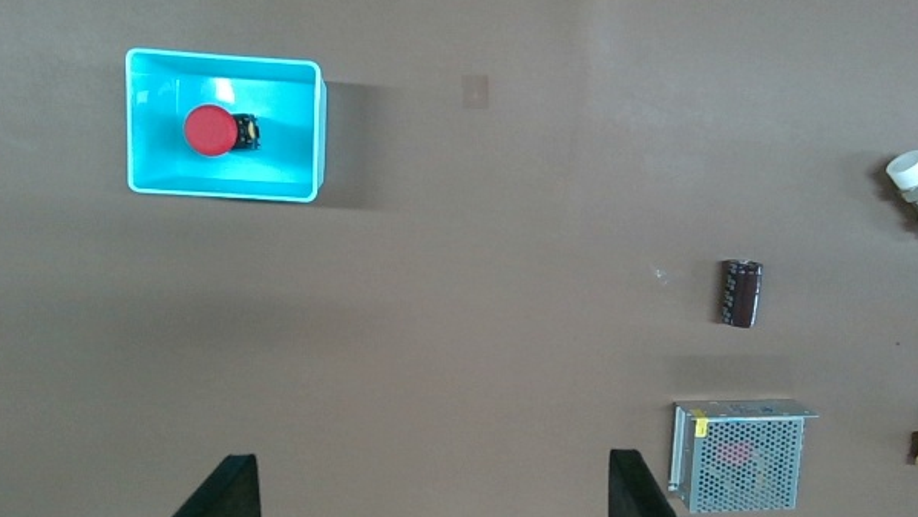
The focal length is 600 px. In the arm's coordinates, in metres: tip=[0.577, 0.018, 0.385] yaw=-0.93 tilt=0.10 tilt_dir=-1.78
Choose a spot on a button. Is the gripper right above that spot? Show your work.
Button: at (207, 131)
Where the gripper would land: (437, 241)
Error right in the image ~ -0.168 m
Error up in the image ~ 0.102 m
Image right, in the arm's axes = (cos(yaw), sin(yaw)) = (cos(-0.93), sin(-0.93)) = (0.598, -0.802)
Image up, in the arm's axes = (-sin(yaw), cos(yaw)) = (0.802, 0.598)
Move = error right * image right + error up * image up = -0.168 * (0.598, -0.802) + 0.102 * (0.802, 0.598) = (-0.019, 0.196) m
Target = tip + move = (0.577, 0.018) + (-0.019, 0.196) = (0.558, 0.214) m
Length of the move = sqrt((-0.019)**2 + 0.196**2) = 0.197 m
Lined up (within 0.02 m)? 0.197 >= 0.02, so no
